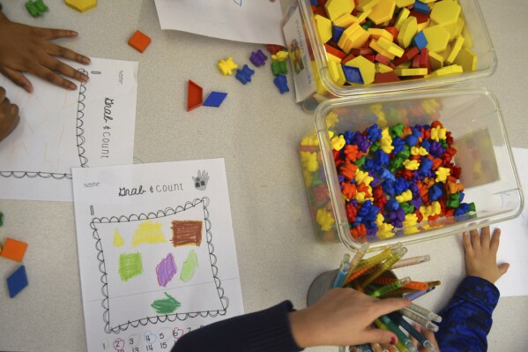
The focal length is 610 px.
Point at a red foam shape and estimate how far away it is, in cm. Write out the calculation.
Position in the image: (194, 95)
Edges: (193, 82), (194, 108)
Size in the image = √((194 − 193)² + (108 − 82)²) = 26 px
Physical size ≈ 3.6 cm
Depth = focal length × physical size ÷ size in the image = 610 × 3.6 ÷ 26 = 84.5 cm
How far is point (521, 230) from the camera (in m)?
0.971
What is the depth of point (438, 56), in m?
0.914
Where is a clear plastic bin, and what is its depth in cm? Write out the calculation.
Position in the image: (470, 155)
Edges: (302, 164), (510, 155)
Size in the image = √((510 − 302)² + (164 − 155)²) = 208 px
Physical size ≈ 31.4 cm
Depth = focal length × physical size ÷ size in the image = 610 × 31.4 ÷ 208 = 92.1 cm
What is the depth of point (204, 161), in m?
0.846
